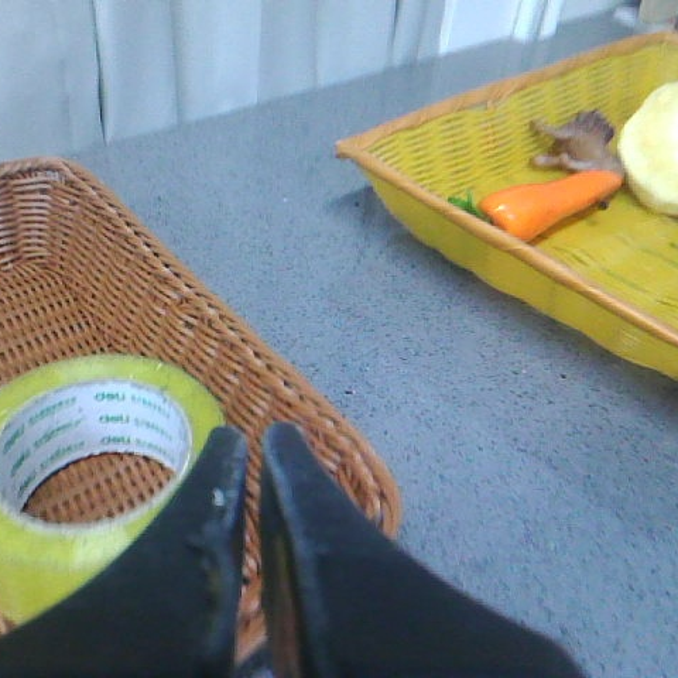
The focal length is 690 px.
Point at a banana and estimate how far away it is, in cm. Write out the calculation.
Position in the image: (656, 147)
Opposite edges: (659, 86), (659, 211)
Span in pixels = 211 - 86 = 125 px
Actual span ≈ 9.9 cm
Depth = focal length · actual span / span in pixels = 690 · 9.9 / 125 = 54.6 cm
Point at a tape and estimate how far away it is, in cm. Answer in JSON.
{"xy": [69, 410], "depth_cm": 30.6}
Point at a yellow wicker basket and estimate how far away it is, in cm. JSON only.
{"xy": [615, 271], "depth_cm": 46.9}
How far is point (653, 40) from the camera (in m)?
0.633
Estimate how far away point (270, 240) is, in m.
0.502
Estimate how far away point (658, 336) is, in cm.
33.8
